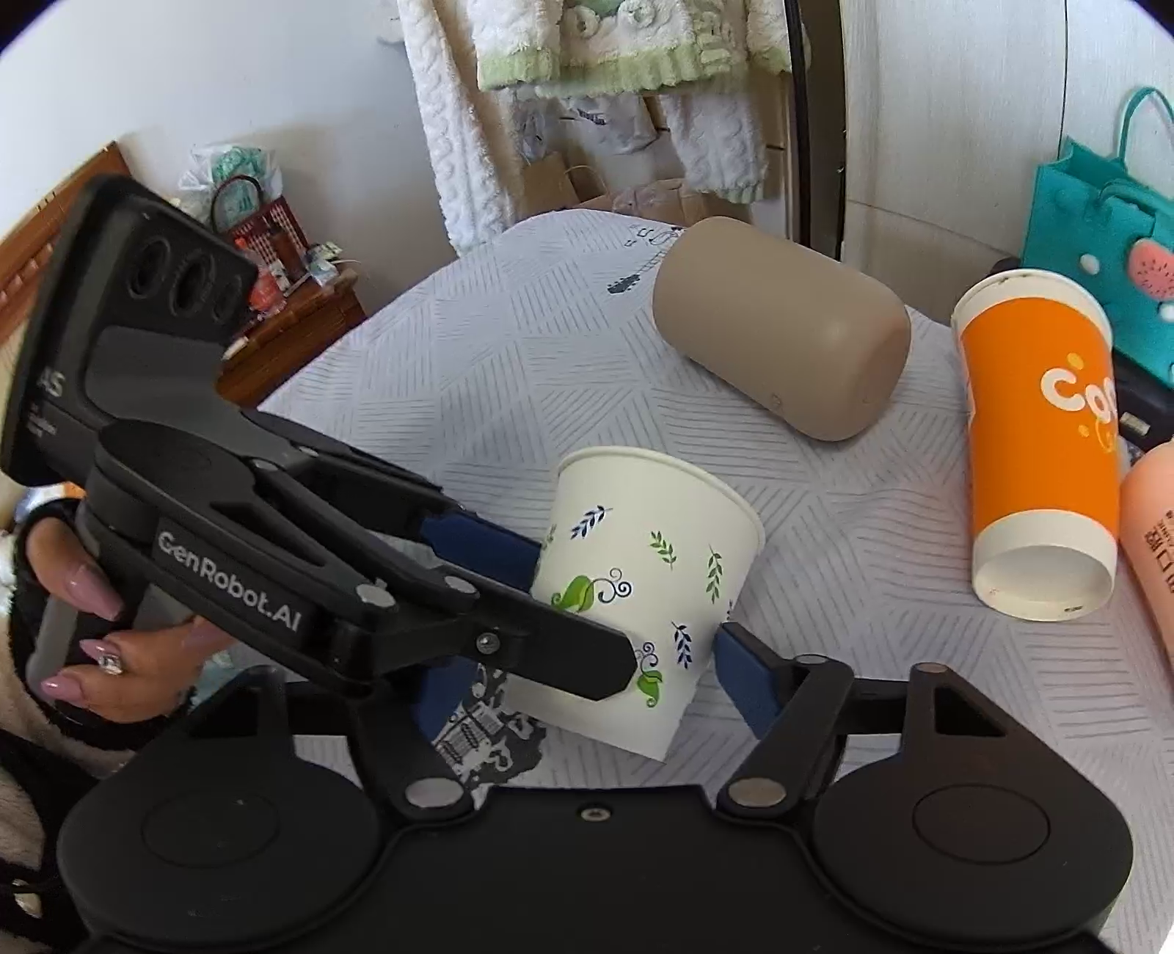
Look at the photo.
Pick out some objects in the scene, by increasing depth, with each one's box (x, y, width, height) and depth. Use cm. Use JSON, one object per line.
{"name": "beige cup", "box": [653, 217, 258, 224], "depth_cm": 18.8}
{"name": "clear plastic bag", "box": [178, 144, 105, 86], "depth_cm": 77.2}
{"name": "red basket", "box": [211, 175, 98, 90], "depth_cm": 89.9}
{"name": "wooden nightstand", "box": [217, 269, 151, 138], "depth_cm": 92.1}
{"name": "clear plastic bag", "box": [562, 93, 96, 62], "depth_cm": 102.0}
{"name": "clear plastic bag", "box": [511, 95, 50, 69], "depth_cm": 116.3}

